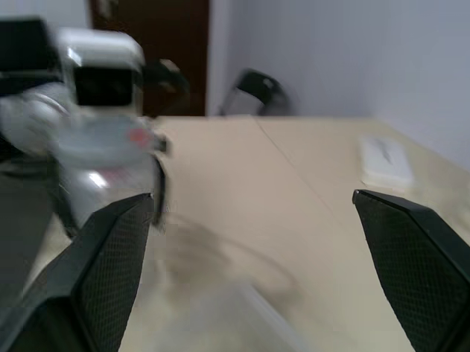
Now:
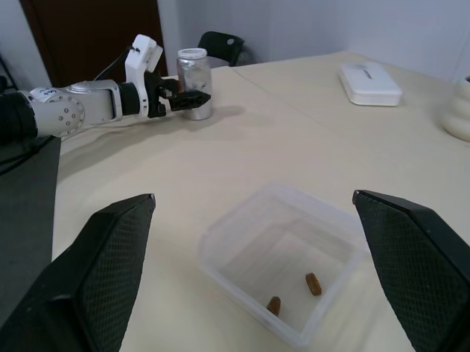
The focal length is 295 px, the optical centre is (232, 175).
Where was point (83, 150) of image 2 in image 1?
hidden
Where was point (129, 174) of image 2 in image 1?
hidden
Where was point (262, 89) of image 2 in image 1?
[278, 148]
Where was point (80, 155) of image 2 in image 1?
hidden
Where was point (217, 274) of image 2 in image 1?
out of view
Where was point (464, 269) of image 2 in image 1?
on the gripper
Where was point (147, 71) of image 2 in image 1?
moved
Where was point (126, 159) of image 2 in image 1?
hidden
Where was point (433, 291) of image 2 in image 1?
on the gripper
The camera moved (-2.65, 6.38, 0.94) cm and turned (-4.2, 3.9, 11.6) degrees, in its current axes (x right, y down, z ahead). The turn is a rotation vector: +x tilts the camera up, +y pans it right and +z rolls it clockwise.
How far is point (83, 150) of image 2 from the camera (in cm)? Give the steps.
Same point in image 1: hidden, so can't triangulate
Estimated depth ≈ 42.8 cm
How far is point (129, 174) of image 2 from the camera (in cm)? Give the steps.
Same point in image 1: hidden, so can't triangulate
Estimated depth ≈ 37.7 cm
